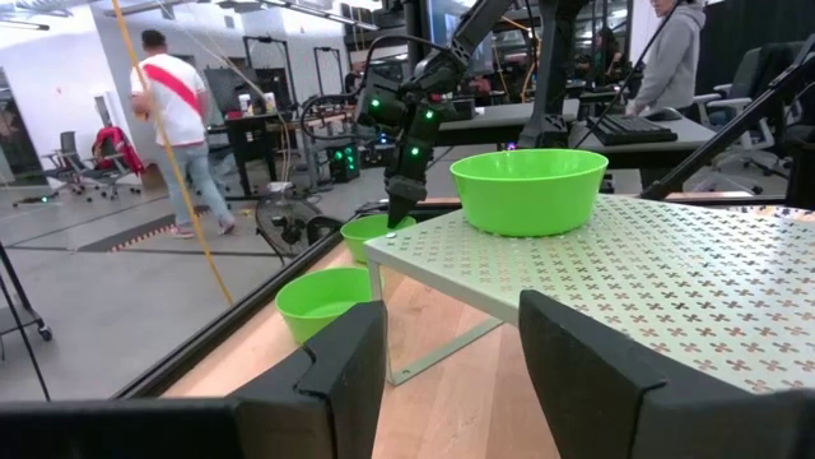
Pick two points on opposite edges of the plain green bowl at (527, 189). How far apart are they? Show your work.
Actual size ≈ 10.0 cm
Opposite edges: (459, 193), (597, 193)
Size in the image = 597 - 459 = 138 px
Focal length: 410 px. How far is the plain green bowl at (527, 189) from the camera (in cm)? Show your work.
Distance = focal length × actual size / size in the image = 410 × 10.0 / 138 = 29.7 cm
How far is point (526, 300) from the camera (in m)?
0.100
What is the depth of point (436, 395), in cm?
34.0
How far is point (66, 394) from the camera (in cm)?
166.9
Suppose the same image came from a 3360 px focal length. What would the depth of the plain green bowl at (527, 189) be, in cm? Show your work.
Distance = focal length × actual size / size in the image = 3360 × 10.0 / 138 = 243.5 cm
